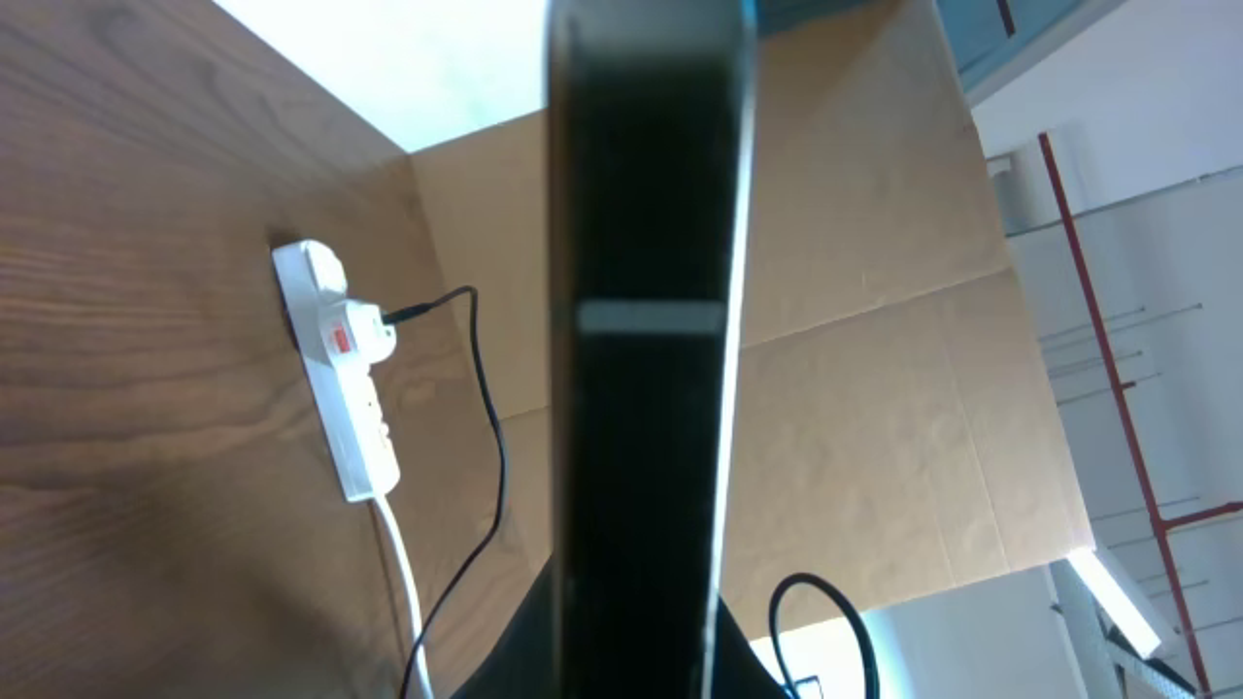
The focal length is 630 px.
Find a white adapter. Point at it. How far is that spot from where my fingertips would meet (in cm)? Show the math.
Where the fingertips would meet: pixel (620, 573), depth: about 9.5 cm
White adapter: pixel (346, 340), depth: about 46.8 cm
Ahead = object depth - fingertip depth = 46.8 - 9.5 = 37.3 cm
Right of the fingertips: about -20.7 cm
Down from the fingertips: about -4.1 cm
Straight-line distance = sqrt(ahead^2 + right^2 + down^2) = sqrt(37.3^2 + (-20.7)^2 + (-4.1)^2) = 42.9 cm
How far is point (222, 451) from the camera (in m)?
0.366
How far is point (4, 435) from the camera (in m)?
0.248
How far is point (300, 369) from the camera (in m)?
0.476
